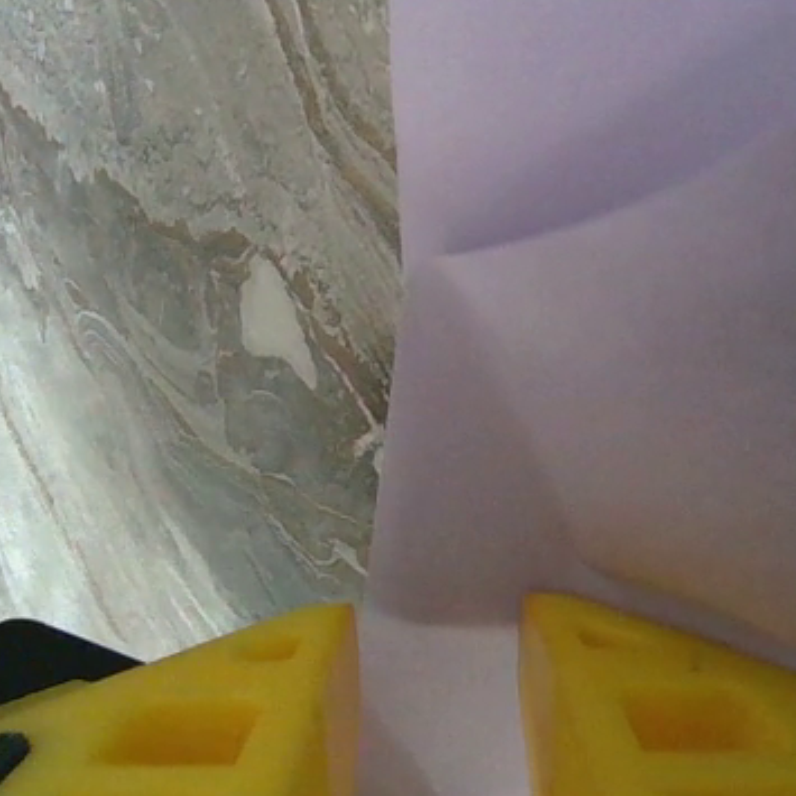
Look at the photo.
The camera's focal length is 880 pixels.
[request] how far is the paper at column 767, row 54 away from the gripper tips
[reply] around 6.6 centimetres
